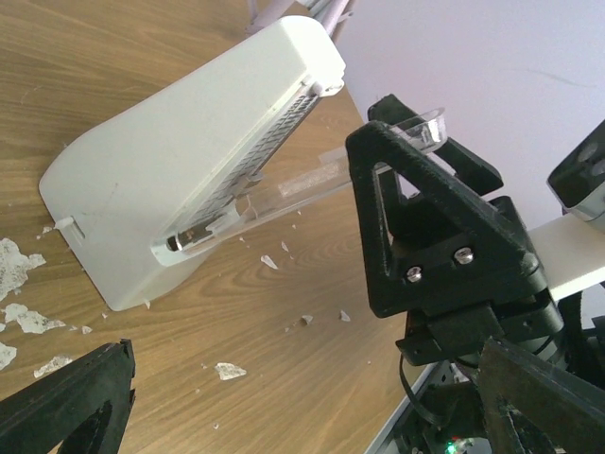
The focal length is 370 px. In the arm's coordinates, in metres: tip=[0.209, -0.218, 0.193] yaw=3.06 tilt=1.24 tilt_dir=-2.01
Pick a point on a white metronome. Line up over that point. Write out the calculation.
White metronome: pixel (154, 180)
Where the gripper would land: (59, 438)
Gap right in the image ≈ -0.023 m, after correcting for the viewing angle (in raw pixels, the point is right of the landing spot)
Gap up in the image ≈ 0.110 m
Image right, in the arm's axes = (cos(yaw), sin(yaw)) = (cos(3.06), sin(3.06)) = (-0.997, 0.082)
Image up, in the arm's axes = (-sin(yaw), cos(yaw)) = (-0.082, -0.997)
Move = gap right × image right + gap up × image up = -0.023 × (-0.997, 0.082) + 0.110 × (-0.082, -0.997) = (0.014, -0.112) m
New position = tip + move = (0.209, -0.218) + (0.014, -0.112) = (0.223, -0.330) m
Distance to move = √(0.014² + (-0.112)²) = 0.113 m
Lined up before the move (within 0.02 m)? 0.113 ≥ 0.02, so no
